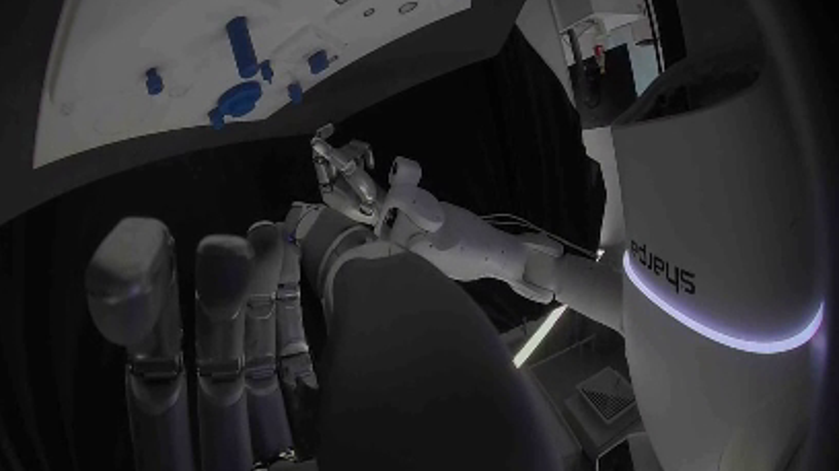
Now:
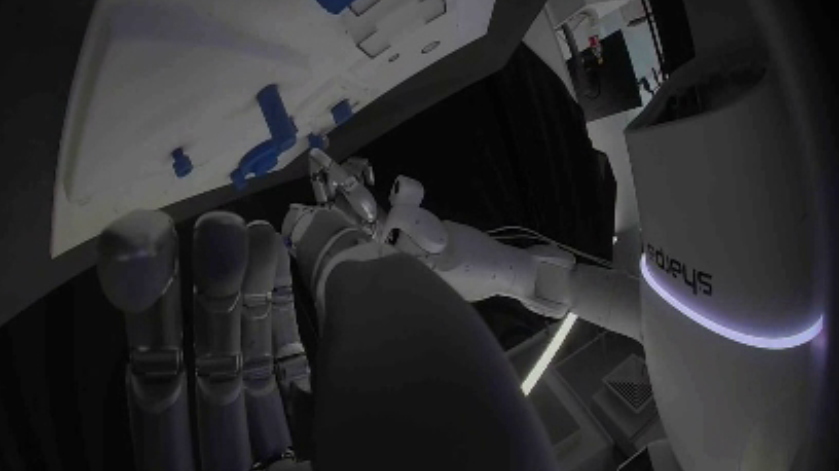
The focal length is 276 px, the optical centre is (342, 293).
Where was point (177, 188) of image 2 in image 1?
[155, 115]
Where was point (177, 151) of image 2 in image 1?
[151, 70]
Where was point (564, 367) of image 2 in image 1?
[539, 368]
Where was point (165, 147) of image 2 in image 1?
[141, 65]
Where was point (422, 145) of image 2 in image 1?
[413, 122]
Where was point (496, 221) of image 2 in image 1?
[482, 208]
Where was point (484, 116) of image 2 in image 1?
[479, 103]
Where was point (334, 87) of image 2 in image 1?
[309, 35]
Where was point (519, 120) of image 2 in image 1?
[514, 113]
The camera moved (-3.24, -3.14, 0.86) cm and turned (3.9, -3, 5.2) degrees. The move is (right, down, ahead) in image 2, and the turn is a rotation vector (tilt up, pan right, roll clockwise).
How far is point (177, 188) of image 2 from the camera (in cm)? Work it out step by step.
In image 1: (155, 115)
Lens distortion: too large to triangulate
Estimated depth ≈ 24.8 cm
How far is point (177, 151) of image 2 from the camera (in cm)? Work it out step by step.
In image 1: (151, 70)
Lens distortion: too large to triangulate
Estimated depth ≈ 15.9 cm
